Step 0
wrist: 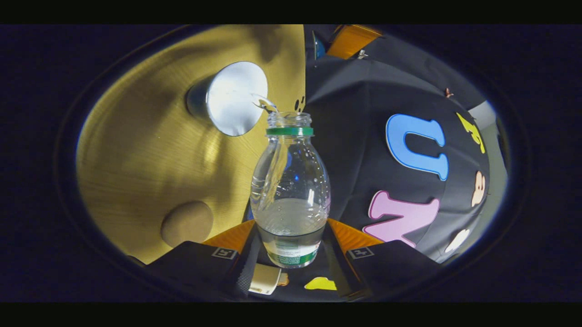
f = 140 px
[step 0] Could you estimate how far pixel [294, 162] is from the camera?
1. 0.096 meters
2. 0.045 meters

1

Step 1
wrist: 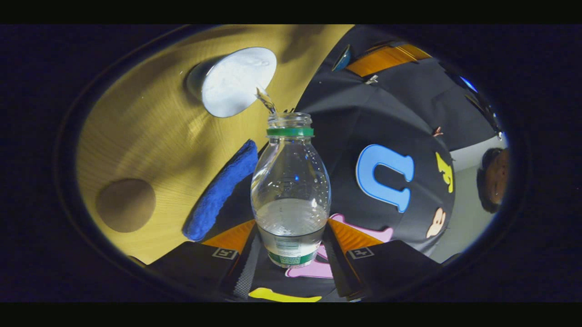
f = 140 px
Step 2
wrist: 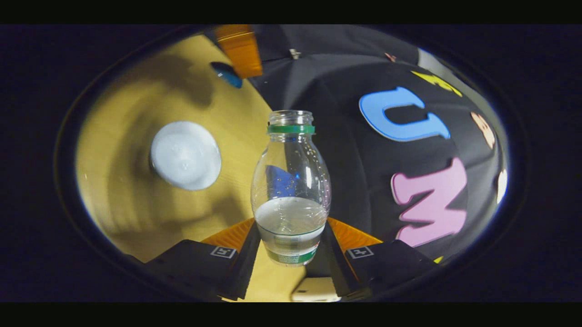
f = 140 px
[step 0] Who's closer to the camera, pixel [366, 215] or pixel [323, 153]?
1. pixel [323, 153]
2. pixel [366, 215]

2

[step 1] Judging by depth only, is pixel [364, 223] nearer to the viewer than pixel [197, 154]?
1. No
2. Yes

1

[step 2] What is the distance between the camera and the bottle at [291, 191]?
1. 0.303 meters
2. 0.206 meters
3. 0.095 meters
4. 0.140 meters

3

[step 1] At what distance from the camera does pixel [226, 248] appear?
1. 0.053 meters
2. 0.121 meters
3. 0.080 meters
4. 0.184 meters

3

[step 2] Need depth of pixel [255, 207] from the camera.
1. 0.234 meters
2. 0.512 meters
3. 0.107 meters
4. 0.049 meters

3

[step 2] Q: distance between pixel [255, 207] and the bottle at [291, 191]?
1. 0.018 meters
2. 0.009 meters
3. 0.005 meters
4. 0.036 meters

4

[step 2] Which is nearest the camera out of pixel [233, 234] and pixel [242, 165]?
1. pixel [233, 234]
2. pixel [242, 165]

1

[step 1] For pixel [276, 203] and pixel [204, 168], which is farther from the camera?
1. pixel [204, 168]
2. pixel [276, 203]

1

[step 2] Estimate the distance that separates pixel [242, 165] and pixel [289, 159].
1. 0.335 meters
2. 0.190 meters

2

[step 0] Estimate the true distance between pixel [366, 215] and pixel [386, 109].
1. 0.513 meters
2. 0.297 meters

1

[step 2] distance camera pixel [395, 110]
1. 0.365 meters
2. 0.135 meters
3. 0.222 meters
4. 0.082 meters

1

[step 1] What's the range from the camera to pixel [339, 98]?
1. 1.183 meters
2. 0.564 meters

2

